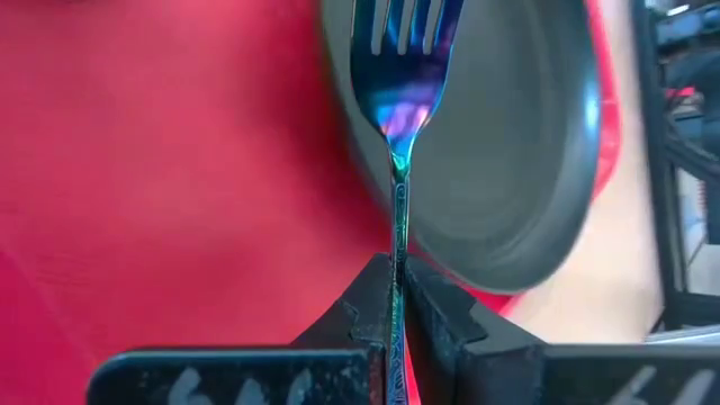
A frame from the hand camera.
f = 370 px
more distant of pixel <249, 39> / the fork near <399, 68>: pixel <249, 39>
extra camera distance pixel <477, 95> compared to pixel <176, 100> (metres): 0.084
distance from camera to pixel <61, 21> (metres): 0.102
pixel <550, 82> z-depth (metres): 0.241
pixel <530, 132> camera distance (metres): 0.232
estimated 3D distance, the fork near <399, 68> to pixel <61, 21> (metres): 0.097
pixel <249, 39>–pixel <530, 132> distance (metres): 0.179
